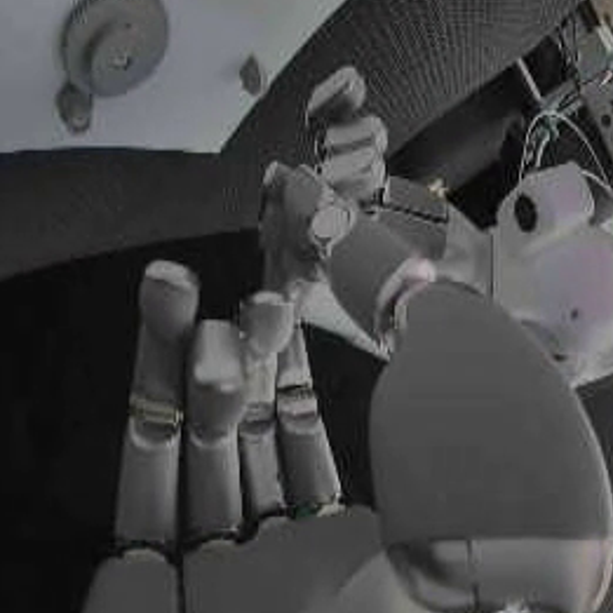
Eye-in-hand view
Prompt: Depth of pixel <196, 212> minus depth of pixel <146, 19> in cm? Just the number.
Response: 26.8

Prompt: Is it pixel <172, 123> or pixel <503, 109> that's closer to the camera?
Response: pixel <172, 123>

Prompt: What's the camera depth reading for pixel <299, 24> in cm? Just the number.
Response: 21.3

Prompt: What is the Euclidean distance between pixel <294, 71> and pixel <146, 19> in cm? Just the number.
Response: 16.2

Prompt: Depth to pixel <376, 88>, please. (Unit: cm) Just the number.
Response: 36.5

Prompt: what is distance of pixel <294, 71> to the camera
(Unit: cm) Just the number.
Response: 26.7

